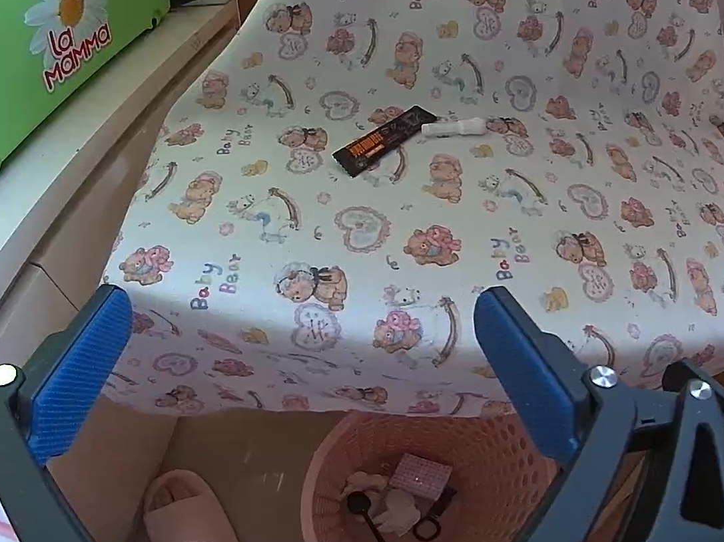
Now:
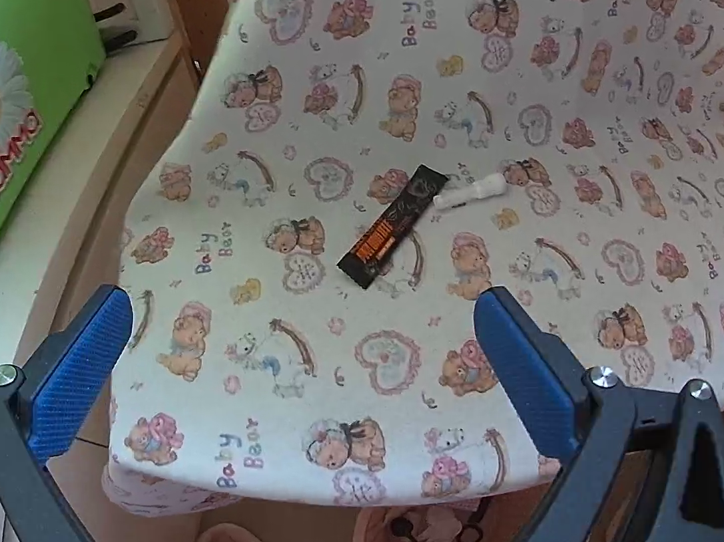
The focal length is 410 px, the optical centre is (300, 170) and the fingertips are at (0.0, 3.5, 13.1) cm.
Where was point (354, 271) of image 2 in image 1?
[346, 163]
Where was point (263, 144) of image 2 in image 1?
[290, 72]
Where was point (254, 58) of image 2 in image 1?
out of view
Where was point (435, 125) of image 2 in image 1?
[432, 79]
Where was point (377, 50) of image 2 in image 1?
[389, 9]
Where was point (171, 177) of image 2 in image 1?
[212, 84]
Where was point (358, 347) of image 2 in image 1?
[339, 214]
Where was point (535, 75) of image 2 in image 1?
[520, 48]
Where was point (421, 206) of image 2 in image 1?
[411, 131]
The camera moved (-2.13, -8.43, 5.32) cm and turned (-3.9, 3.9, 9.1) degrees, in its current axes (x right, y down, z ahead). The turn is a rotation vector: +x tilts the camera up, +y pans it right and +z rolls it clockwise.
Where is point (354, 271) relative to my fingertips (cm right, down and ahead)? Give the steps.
In image 1: (346, 163)
Lens distortion: small
With the camera's turn undone = (346, 163) rotated by (3.9, -3.9, -9.1) degrees = (314, 130)
Parallax in y = 130 - 271 = -141 px
Pixels from centre = 130 - 170 = -40 px
Depth = (focal length × move down - pixels from centre × move ahead) / parallax = (410 × (-8.43) - (-40) × 5.32) / (-141) = (-3456.3 - (-212.8)) / (-141) = -3243.5 / (-141) = 23.0 cm
Right of the camera ≈ 3.1 cm
Down from the camera ≈ 5.9 cm
Offset = (right, down, depth) - fingertips = (3.1, 5.9, 23.0) - (0.0, 3.5, 13.1) = (3.1, 2.4, 9.9) cm
Between the fingers? no
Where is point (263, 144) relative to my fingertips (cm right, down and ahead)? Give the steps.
In image 1: (290, 72)
Lens distortion: small
With the camera's turn undone = (290, 72) rotated by (3.9, -3.9, -9.1) degrees = (244, 47)
Parallax in y = 47 - 144 = -97 px
Pixels from centre = 47 - 170 = -123 px
Depth = (focal length × move down - pixels from centre × move ahead) / parallax = (410 × (-8.43) - (-123) × 5.32) / (-97) = (-3456.3 - (-654.36)) / (-97) = -2801.94 / (-97) = 28.9 cm
Right of the camera = (x - centre x) × depth / focal length = (263 - 300) × 28.9 / 410 = -2.6 cm
Down from the camera = (y - centre y) × depth / focal length = (144 - 170) × 28.9 / 410 = -1.8 cm
Offset = (right, down, depth) - fingertips = (-2.6, -1.8, 28.9) - (0.0, 3.5, 13.1) = (-2.6, -5.3, 15.8) cm
Between the fingers? no
